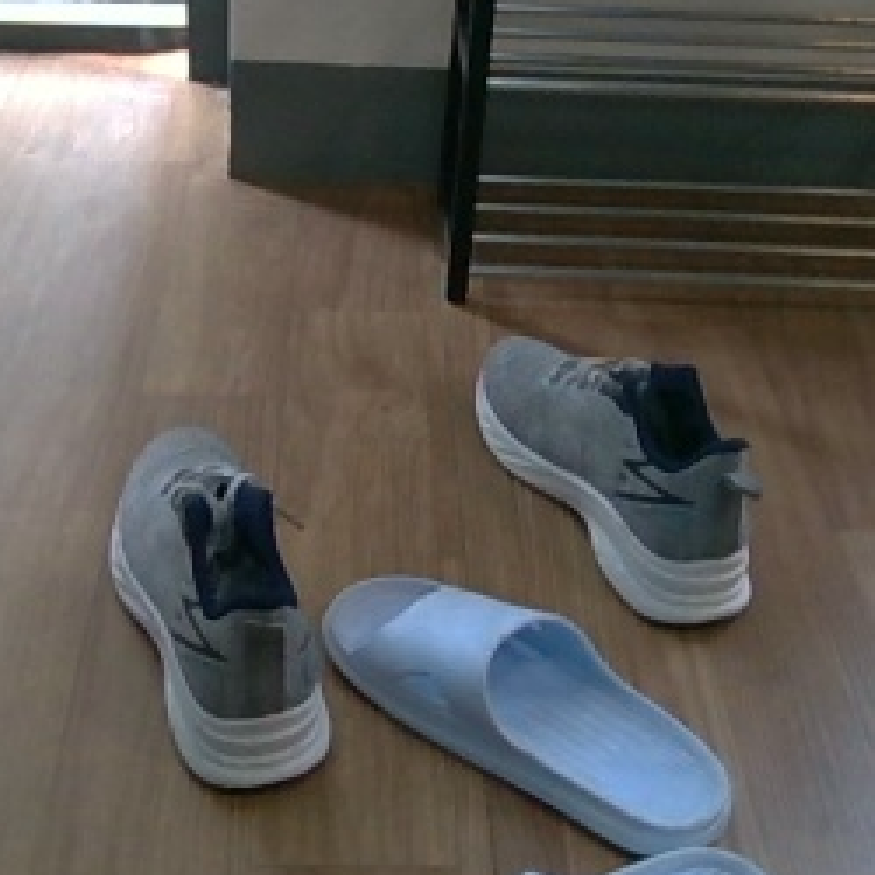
Judging by the image, how wide do you think the grey shoe located at (x=614, y=435) is, in cm?
Answer: 10.2 centimetres
How long is the grey shoe located at (x=614, y=435), measured along its longest visible side, in cm?
Answer: 21.7 centimetres
